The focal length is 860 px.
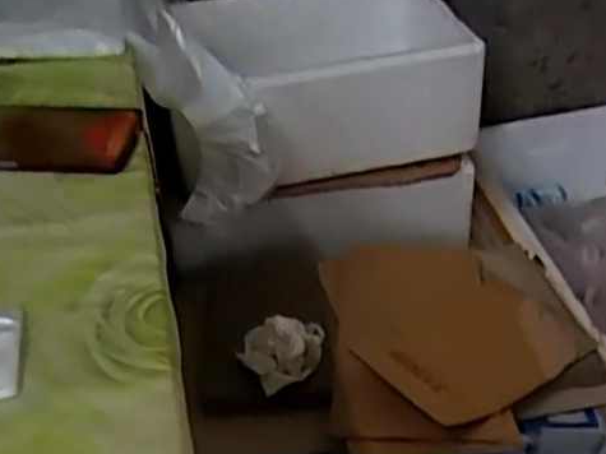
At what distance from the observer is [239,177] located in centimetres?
99.6

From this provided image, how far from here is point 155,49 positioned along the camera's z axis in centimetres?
79.9

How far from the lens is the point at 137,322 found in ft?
1.639

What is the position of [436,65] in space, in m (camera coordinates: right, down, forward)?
(0.159, -0.192, 1.021)

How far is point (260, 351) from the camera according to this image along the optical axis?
2.858ft

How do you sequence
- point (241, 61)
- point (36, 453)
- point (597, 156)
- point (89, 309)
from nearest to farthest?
1. point (36, 453)
2. point (89, 309)
3. point (241, 61)
4. point (597, 156)

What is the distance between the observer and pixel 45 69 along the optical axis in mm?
717

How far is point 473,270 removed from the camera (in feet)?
3.315

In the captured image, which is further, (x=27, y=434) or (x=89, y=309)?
(x=89, y=309)

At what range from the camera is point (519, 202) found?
1444 millimetres

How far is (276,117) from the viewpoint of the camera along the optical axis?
967 millimetres

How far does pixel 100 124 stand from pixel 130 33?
0.172 m

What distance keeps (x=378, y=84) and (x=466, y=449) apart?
0.431 m

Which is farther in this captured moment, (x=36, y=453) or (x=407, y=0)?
(x=407, y=0)

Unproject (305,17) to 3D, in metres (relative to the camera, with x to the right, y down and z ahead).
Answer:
(0.003, -0.279, 1.140)

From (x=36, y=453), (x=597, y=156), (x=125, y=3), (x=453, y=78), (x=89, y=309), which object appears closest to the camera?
(x=36, y=453)

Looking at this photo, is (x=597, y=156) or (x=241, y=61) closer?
(x=241, y=61)

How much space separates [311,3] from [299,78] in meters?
0.232

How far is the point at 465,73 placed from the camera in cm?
104.2

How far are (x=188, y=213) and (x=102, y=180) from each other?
38.8 cm

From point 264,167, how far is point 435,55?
245 millimetres

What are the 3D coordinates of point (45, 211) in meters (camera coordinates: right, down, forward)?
(-0.173, -0.011, 0.580)

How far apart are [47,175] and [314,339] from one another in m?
0.363
